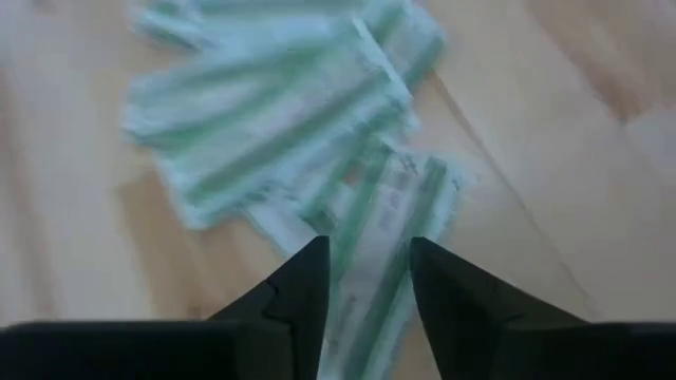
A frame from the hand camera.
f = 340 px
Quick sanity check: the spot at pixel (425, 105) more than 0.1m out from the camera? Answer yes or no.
Yes.
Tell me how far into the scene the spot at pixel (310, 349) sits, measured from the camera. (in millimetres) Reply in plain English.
Relative to the camera, the spot at pixel (310, 349) sits at a depth of 74mm.
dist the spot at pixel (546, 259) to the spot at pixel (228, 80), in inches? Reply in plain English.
The spot at pixel (228, 80) lies at a distance from the spot at pixel (546, 259) of about 5.5in.
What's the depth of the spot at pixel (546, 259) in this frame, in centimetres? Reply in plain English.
The distance between the lens and the spot at pixel (546, 259) is 11.6cm.
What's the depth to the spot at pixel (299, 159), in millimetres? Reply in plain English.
From the viewpoint of this photo, the spot at pixel (299, 159) is 132mm away.
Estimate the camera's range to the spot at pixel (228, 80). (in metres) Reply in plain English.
Measured from the camera, the spot at pixel (228, 80) is 0.144m away.
